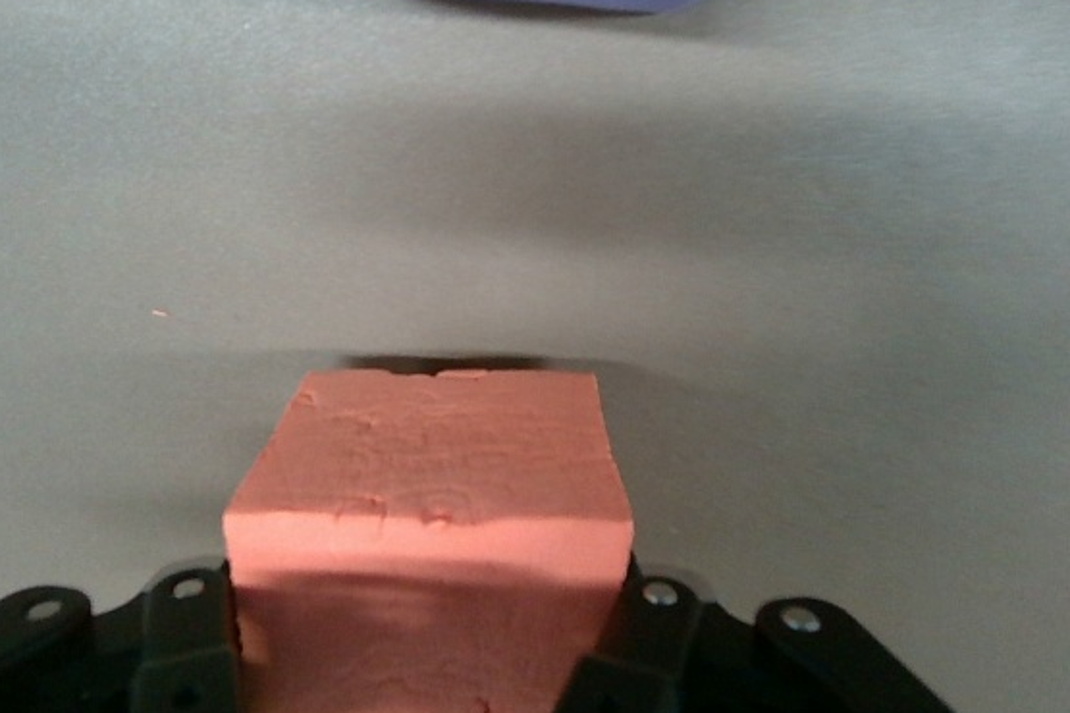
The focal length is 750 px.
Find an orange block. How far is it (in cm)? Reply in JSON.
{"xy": [430, 528], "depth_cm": 11.4}
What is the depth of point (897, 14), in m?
0.159
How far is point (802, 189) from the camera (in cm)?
16.8
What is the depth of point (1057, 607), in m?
0.192
